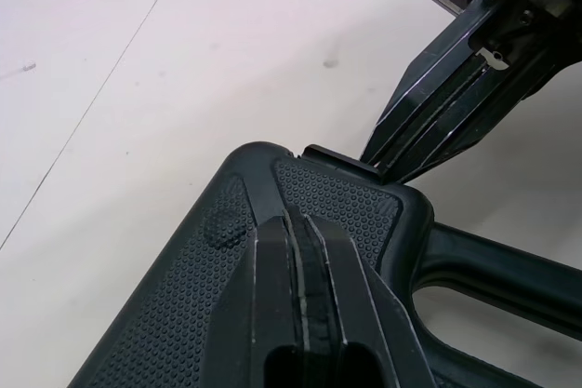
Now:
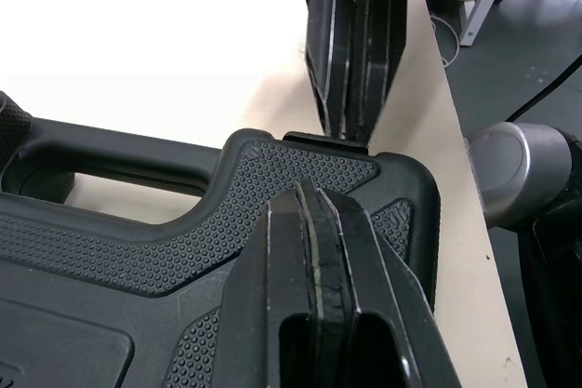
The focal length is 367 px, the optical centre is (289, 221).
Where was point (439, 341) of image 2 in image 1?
on the gripper
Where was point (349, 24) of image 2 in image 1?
moved
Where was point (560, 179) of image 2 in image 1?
out of view
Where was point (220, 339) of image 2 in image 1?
on the gripper
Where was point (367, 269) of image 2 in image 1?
on the gripper
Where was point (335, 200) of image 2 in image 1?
on the gripper
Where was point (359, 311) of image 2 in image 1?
on the gripper
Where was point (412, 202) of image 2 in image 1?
moved
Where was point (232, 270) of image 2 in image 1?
on the gripper
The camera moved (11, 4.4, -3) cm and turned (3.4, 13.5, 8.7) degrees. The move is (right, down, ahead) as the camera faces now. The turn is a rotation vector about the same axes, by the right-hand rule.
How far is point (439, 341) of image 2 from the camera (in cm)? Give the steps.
In image 1: it moves with the camera, so can't triangulate
Depth ≈ 5.7 cm
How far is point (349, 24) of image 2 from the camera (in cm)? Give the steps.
In image 1: it moved, so can't triangulate
Depth ≈ 11.5 cm
